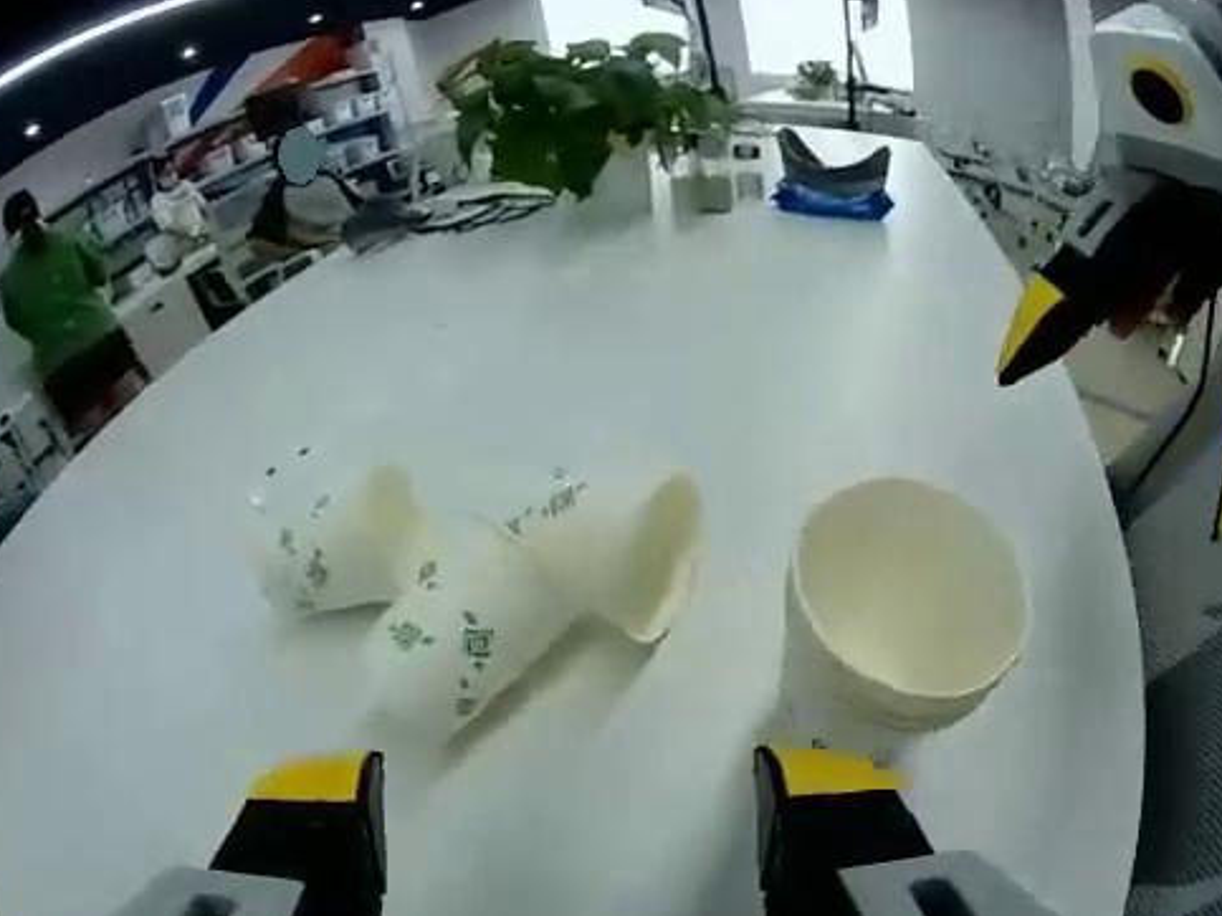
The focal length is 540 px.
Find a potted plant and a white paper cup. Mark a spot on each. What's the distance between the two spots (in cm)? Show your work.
Potted plant: at (552, 115), depth: about 54.9 cm
White paper cup: at (613, 537), depth: about 20.8 cm
Difference in the image plane: about 51.3 cm
Depth difference = 54.9 - 20.8 = 34.1 cm
Distance = sqrt(difference in the image plane^2 + depth difference^2) = sqrt(51.3^2 + 34.1^2) = 61.6 cm
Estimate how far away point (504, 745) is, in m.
0.22
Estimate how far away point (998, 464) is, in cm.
25.8
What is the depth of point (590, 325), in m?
0.47
